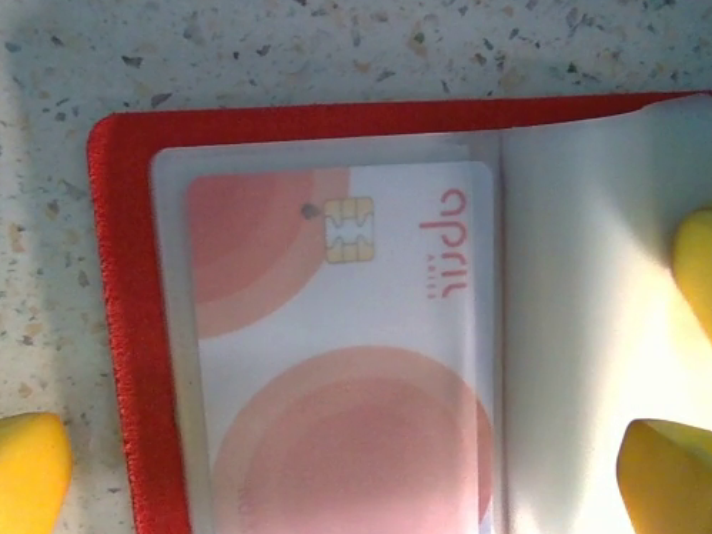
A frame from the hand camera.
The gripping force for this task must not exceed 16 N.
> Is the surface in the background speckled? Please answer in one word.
Yes
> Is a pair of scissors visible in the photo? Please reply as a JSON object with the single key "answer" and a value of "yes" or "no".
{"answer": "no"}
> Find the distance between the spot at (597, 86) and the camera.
About 11.3 cm.
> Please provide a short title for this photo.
Card in a red-edged holder
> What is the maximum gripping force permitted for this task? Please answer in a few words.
16 N
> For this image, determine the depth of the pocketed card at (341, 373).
About 10.1 cm.
